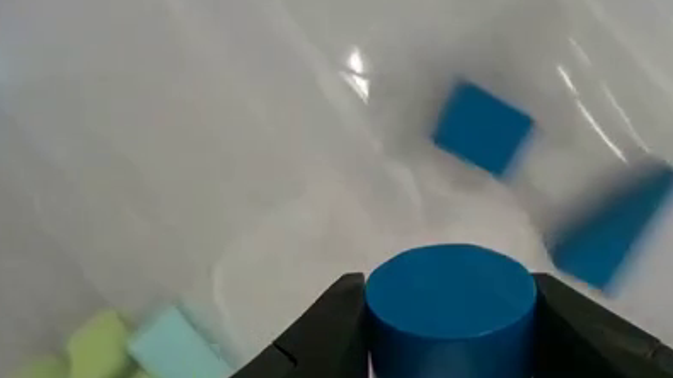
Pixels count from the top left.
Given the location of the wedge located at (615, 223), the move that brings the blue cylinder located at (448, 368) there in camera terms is 3.3 inches right, 0.8 inches up and 6.1 inches forward.
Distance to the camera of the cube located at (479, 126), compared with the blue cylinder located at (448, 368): farther.
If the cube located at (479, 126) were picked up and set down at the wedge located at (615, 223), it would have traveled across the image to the right.
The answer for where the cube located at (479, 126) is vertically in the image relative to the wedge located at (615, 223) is up.
